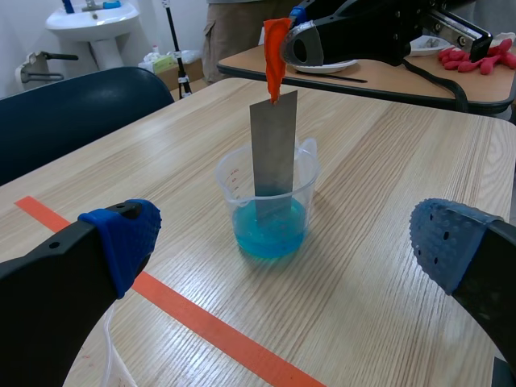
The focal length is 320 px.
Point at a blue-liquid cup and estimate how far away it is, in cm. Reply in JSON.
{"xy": [272, 237], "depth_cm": 29.2}
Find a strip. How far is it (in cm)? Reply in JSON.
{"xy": [275, 370], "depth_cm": 22.9}
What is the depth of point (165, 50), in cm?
226.4
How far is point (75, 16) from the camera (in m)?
2.043
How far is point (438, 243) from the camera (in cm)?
9.3
